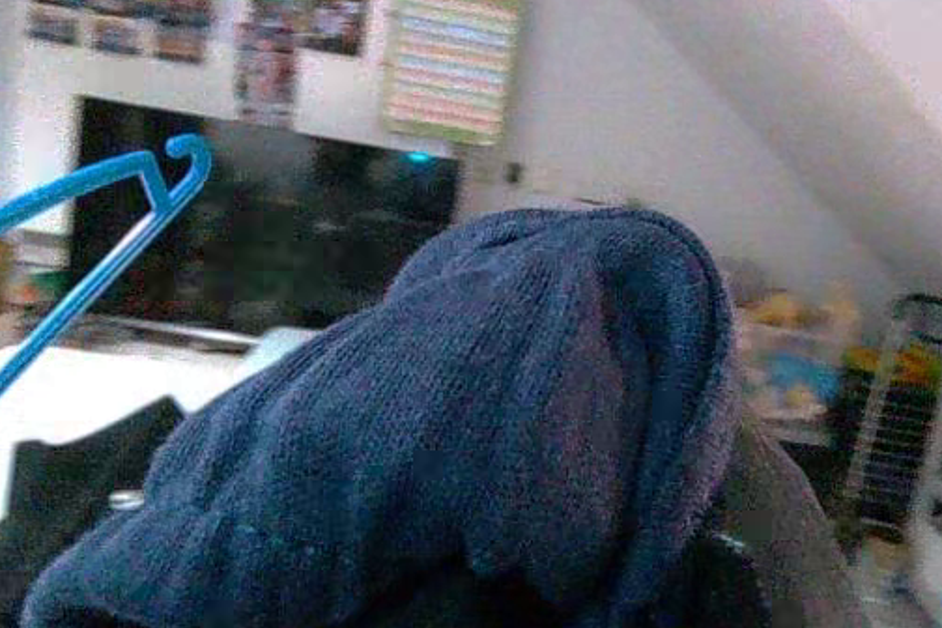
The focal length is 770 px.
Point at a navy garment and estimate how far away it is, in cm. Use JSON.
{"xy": [526, 413], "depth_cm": 6.1}
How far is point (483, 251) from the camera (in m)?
0.083
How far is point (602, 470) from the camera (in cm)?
6.3
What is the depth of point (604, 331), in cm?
6.7
